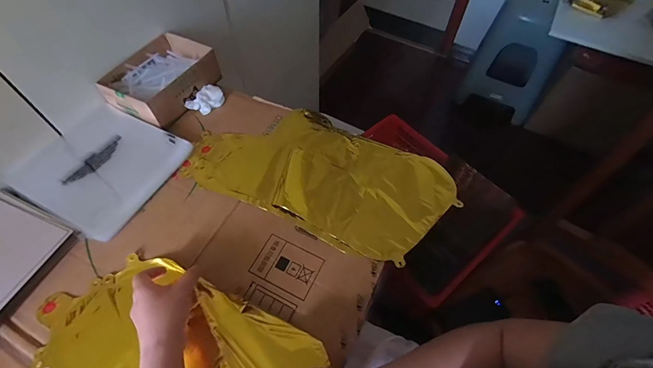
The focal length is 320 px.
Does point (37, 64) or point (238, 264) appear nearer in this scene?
point (238, 264)

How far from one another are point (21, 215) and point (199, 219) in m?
0.26

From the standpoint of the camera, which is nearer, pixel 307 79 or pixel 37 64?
pixel 37 64

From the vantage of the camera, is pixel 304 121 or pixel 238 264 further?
pixel 304 121

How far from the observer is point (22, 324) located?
0.42 meters

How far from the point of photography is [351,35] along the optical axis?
1.92 m

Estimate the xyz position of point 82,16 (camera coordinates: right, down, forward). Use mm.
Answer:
(-422, -289, 560)

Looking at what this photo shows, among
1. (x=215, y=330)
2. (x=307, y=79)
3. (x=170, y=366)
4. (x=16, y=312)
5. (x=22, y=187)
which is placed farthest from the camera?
(x=307, y=79)

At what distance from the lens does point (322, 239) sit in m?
0.49

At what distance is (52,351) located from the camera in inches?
15.51

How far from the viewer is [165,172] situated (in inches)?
21.30

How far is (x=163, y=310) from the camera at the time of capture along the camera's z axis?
34.5 centimetres

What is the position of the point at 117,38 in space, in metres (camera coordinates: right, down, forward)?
(-0.390, -0.271, 0.604)

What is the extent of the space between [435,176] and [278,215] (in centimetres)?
28.0

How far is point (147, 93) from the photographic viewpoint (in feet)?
1.94

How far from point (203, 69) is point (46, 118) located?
0.896ft

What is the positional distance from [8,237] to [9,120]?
191mm

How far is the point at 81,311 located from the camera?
16.70 inches

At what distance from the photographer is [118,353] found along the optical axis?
0.40 meters

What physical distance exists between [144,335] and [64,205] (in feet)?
0.98

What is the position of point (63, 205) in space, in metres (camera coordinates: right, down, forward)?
(-0.402, 0.033, 0.495)

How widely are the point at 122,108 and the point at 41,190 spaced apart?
7.41 inches

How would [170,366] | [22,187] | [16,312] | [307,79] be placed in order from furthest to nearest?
[307,79] → [22,187] → [16,312] → [170,366]
